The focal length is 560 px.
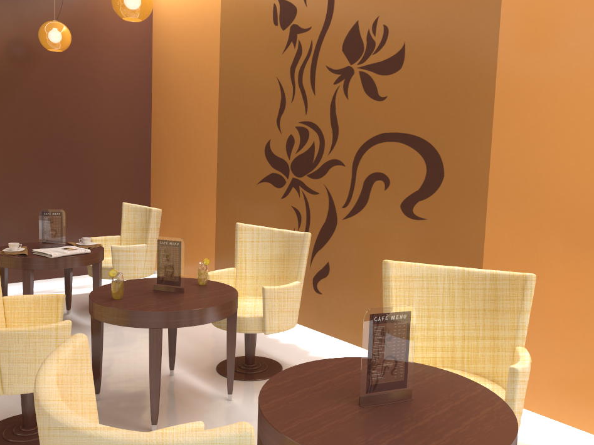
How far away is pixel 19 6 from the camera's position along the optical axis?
573 cm

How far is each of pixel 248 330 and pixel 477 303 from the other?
156 centimetres

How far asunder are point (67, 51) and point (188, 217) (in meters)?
2.24

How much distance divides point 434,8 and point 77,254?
330 centimetres

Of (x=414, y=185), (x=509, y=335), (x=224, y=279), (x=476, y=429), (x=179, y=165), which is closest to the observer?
(x=476, y=429)

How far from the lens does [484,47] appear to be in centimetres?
337

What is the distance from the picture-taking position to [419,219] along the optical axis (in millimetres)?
3798

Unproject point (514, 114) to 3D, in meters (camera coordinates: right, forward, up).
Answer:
(1.28, 3.24, 0.63)

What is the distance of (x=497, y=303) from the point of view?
2.75m

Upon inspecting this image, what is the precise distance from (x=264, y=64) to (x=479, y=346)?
129 inches

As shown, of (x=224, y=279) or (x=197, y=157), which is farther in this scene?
(x=197, y=157)

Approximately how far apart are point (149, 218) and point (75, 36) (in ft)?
8.00

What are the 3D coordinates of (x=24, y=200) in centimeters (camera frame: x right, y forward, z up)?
(-291, 596, 23)

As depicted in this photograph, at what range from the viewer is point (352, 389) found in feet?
6.64

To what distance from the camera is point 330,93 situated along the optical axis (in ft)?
14.5

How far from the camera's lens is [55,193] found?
6.18 metres

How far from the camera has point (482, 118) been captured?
11.2 ft

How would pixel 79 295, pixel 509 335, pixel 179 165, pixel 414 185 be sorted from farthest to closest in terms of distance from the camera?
1. pixel 179 165
2. pixel 79 295
3. pixel 414 185
4. pixel 509 335

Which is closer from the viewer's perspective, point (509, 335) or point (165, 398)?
point (509, 335)

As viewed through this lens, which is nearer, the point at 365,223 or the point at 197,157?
the point at 365,223

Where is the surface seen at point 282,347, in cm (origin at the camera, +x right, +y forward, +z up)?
(-12, 451, -101)

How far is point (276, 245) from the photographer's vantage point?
4236mm

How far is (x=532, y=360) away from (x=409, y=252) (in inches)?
41.4
